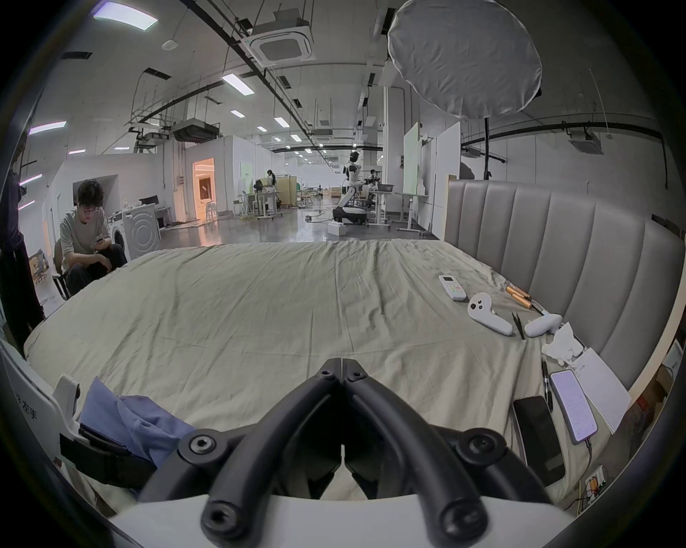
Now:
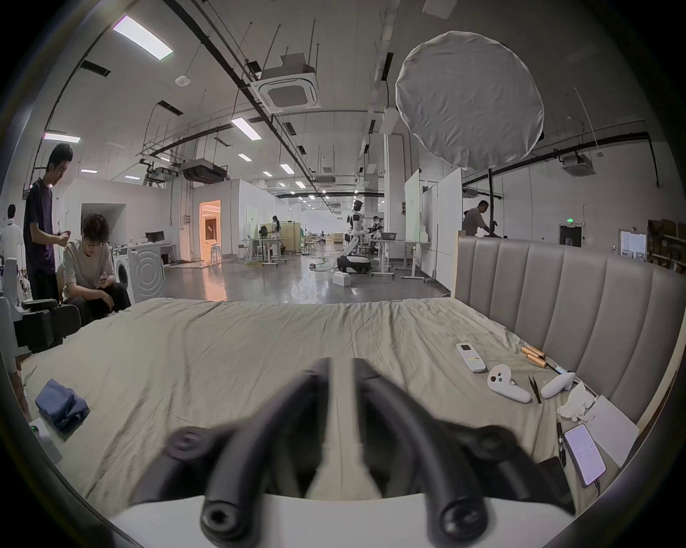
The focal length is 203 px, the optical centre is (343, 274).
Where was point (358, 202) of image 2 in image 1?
[355, 153]
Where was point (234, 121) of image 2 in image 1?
[225, 78]
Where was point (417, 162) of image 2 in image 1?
[417, 117]
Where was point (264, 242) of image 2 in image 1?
[259, 197]
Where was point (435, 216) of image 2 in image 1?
[432, 168]
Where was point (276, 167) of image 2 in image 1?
[270, 121]
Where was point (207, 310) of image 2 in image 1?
[199, 253]
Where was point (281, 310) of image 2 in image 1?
[270, 247]
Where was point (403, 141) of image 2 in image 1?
[403, 94]
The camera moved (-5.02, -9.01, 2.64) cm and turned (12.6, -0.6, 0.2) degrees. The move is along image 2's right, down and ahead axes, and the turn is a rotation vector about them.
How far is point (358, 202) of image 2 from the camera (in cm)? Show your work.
In image 1: (355, 153)
Lens distortion: too large to triangulate
Depth by eye ≈ 402.6 cm
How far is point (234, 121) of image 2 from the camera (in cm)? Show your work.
In image 1: (225, 78)
Lens distortion: too large to triangulate
Depth by eye ≈ 305.3 cm
